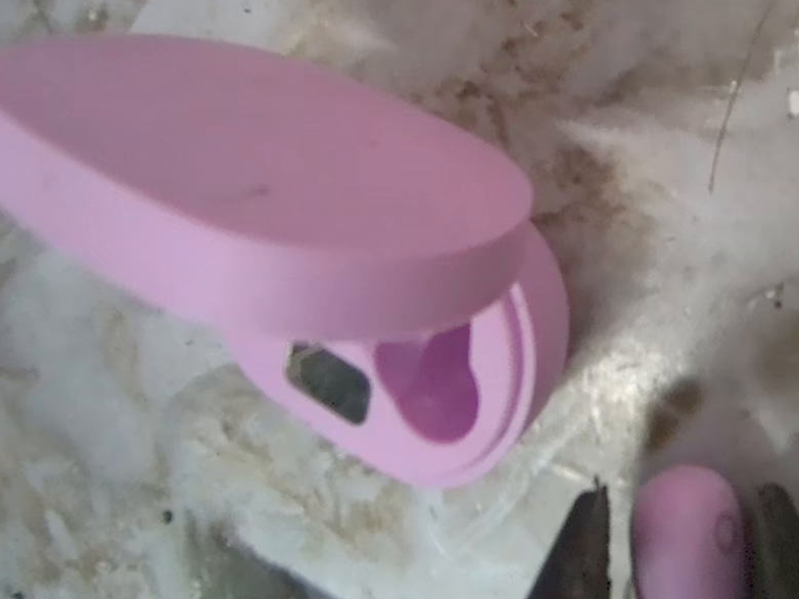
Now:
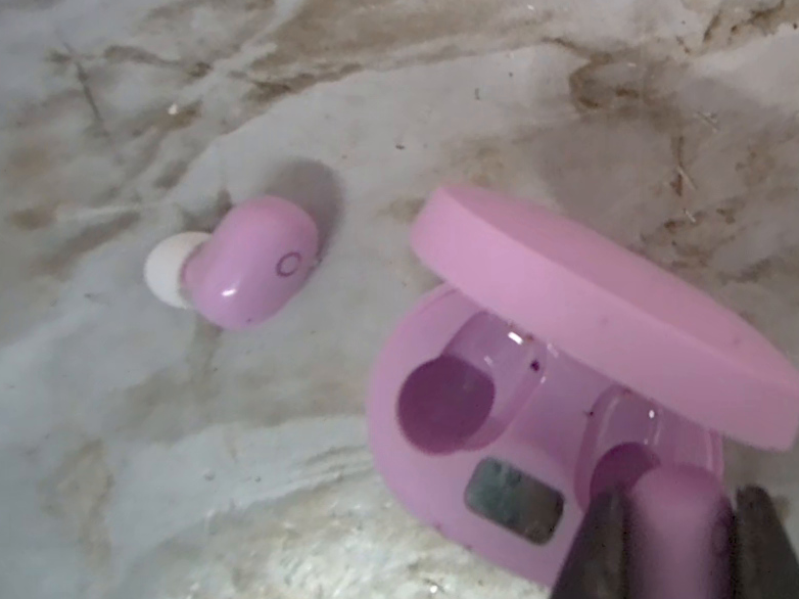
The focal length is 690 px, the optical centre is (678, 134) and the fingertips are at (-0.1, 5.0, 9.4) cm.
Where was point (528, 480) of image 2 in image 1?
[335, 360]
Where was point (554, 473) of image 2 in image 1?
[359, 356]
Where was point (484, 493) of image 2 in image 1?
[302, 370]
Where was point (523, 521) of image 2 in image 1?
[337, 399]
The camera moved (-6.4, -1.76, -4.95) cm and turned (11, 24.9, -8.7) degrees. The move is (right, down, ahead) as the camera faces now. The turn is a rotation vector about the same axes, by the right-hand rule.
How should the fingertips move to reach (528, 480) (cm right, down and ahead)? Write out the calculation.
In image 1: (335, 360)
Lens distortion: small
With the camera's turn undone = (335, 360) rotated by (-11, -24.9, 8.7) degrees = (-338, 555)
Disparity in x = -338 - 528 = -866 px
Pixels from centre = -338 - 678 = -1016 px
Depth = (focal length · move right - pixels from centre · move ahead) / disparity = (690 · (-6.4) - (-1016) · (-4.95)) / (-866) = (-4416 - 5029.2) / (-866) = -9445.2 / (-866) = 10.9 cm
Right of the camera ≈ -2.4 cm
Down from the camera ≈ 5.1 cm
From the fingertips = (right, down, depth) - fingertips = (-2.4, 5.1, 10.9) - (-0.1, 5.0, 9.4) = (-2.3, 0.1, 1.5) cm
If I closed now, would that point be between the fingertips? maybe
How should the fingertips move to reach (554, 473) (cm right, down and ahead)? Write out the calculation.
In image 1: (359, 356)
Lens distortion: small
With the camera's turn undone = (359, 356) rotated by (-11, -24.9, 8.7) degrees = (-279, 545)
Disparity in x = -279 - 554 = -833 px
Pixels from centre = -279 - 678 = -957 px
Depth = (focal length · move right - pixels from centre · move ahead) / disparity = (690 · (-6.4) - (-957) · (-4.95)) / (-833) = (-4416 - 4737.15) / (-833) = -9153.15 / (-833) = 11.0 cm
Right of the camera ≈ -2.0 cm
Down from the camera ≈ 5.1 cm
From the fingertips = (right, down, depth) - fingertips = (-2.0, 5.1, 11.0) - (-0.1, 5.0, 9.4) = (-1.9, 0.1, 1.6) cm
If I closed now, would that point be between the fingertips? maybe
